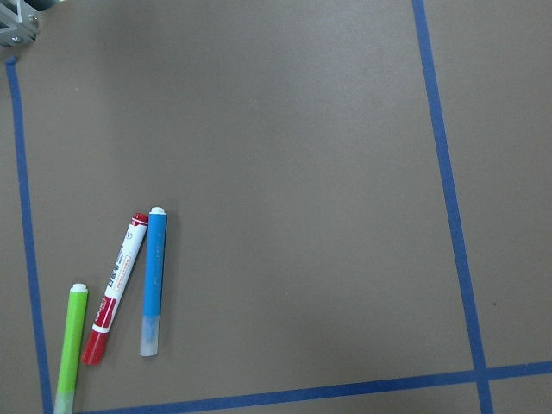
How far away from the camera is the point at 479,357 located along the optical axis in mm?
338

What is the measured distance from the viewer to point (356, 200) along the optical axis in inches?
14.11

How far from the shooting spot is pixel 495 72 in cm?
35.3

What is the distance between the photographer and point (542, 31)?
0.35 meters

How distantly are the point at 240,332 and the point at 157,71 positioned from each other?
261mm

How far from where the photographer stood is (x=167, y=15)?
0.39m

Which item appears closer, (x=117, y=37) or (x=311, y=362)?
(x=311, y=362)

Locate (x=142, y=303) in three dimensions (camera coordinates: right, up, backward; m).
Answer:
(-0.125, -0.091, -0.372)

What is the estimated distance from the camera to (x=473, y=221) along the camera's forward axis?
1.138 ft

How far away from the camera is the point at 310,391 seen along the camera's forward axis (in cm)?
35.1

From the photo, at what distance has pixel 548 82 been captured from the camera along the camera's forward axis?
13.70 inches

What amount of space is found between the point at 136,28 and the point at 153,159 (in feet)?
0.43

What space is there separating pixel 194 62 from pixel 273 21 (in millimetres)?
85

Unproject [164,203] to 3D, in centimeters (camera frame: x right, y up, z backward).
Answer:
(-10.6, 0.2, -37.7)

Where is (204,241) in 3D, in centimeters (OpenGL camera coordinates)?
(-6.6, -3.4, -37.1)

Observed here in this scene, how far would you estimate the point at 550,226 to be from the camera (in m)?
0.34

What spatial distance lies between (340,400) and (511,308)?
6.59 inches

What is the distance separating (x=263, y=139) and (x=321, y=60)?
0.09 metres

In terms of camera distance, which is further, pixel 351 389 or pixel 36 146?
pixel 36 146

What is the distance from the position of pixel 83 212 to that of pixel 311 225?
8.69 inches

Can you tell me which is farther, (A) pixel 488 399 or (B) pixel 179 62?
(B) pixel 179 62
